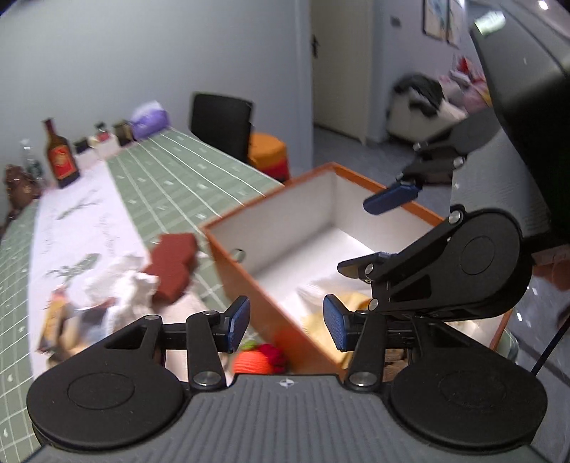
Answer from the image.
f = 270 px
### How far does the spot at x=306, y=80 lie from the point of view of this shot?
134.2 cm

### How far does the spot at x=314, y=241 lie from the point of view of this shot?
40.6 cm

### How far does the spot at x=385, y=334 lie from the point of view of this shot?
8.2 cm

### How far does the spot at x=368, y=52 lie from the point of view of this shot?
181.0 cm

### How far does the spot at x=78, y=346 lie from the point of view of this shot?
16.1 cm

### How far does the spot at x=326, y=110 lie from the point of view of this shot?
257.3 cm

